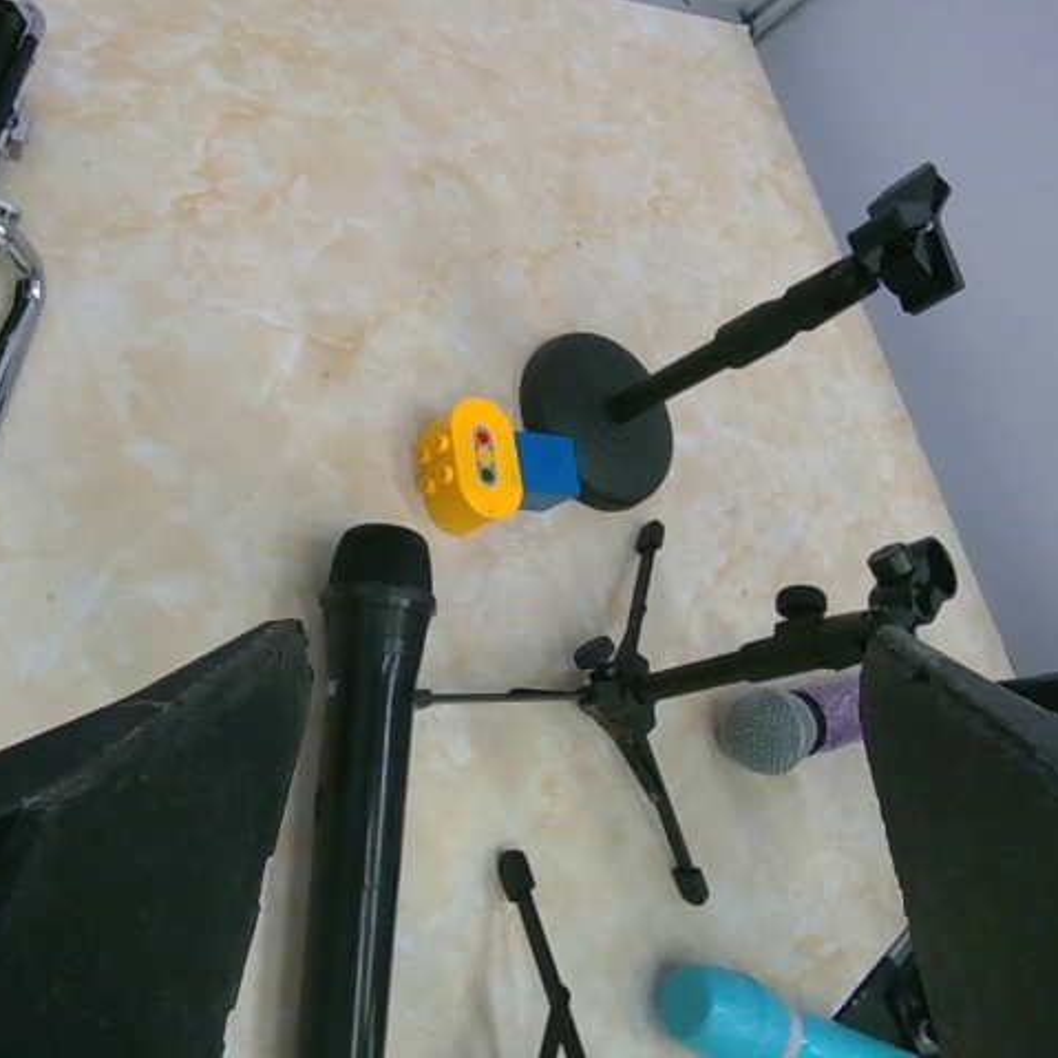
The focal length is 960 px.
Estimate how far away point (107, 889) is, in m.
0.088
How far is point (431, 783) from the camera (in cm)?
43.8
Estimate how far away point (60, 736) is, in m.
0.098
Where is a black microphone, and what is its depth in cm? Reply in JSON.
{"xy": [381, 604], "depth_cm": 39.6}
